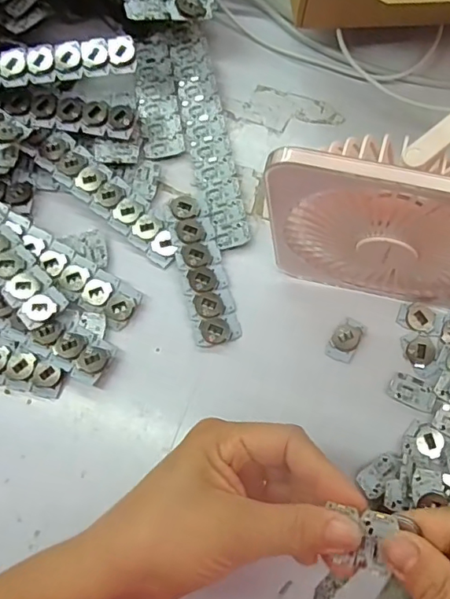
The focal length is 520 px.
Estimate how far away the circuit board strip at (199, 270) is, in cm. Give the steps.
Edges: (182, 194), (221, 346)
Physical span ≈ 10.7 cm
Span in the image = √((221 - 182)² + (346 - 194)²) = 157 px
Depth = focal length · physical span / span in the image = 520 · 10.7 / 157 = 35.4 cm
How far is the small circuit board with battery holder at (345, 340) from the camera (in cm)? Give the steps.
Edges: (356, 321), (334, 360)
Physical span ≈ 3.0 cm
Span in the image = √((356 - 334)² + (360 - 321)²) = 45 px
Depth = focal length · physical span / span in the image = 520 · 3.0 / 45 = 34.7 cm
